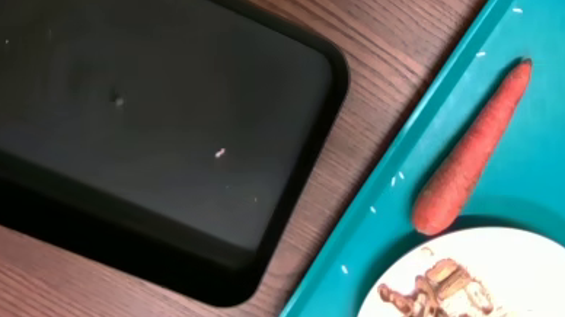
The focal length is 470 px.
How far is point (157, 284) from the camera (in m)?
0.32
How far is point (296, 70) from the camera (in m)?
0.31
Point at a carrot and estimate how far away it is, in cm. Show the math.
Location: (443, 197)
Endpoints: (420, 230), (529, 81)
Span in pixels = √((529 - 420)² + (230 - 81)²) = 185 px
True span ≈ 11.9 cm
Distance from the camera = focal length · true span / span in pixels = 470 · 11.9 / 185 = 30.2 cm
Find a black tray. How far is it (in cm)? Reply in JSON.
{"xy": [112, 114], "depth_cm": 31.2}
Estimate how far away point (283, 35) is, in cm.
30.1
